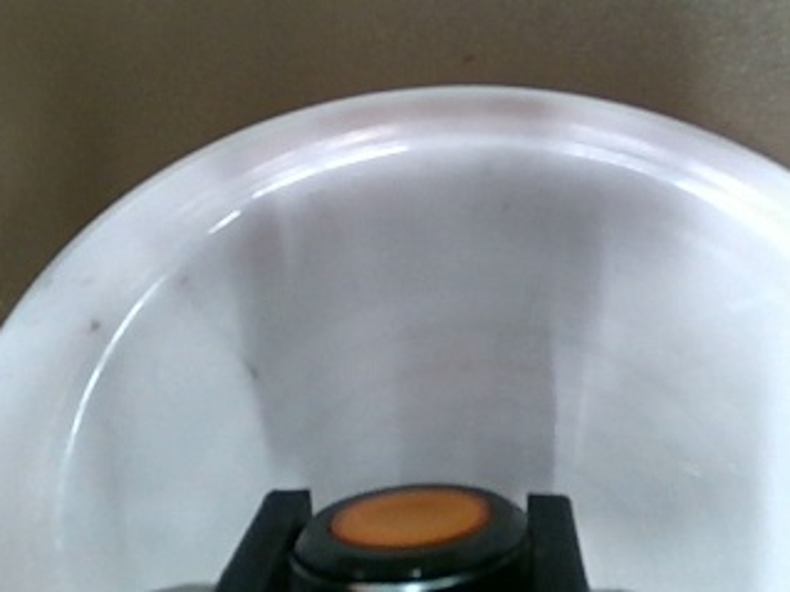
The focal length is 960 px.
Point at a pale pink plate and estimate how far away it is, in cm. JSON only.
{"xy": [679, 352], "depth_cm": 15.7}
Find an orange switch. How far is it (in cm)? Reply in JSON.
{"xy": [412, 526], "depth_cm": 14.6}
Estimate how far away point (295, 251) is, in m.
0.16
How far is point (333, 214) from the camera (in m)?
0.16
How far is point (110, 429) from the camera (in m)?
0.17
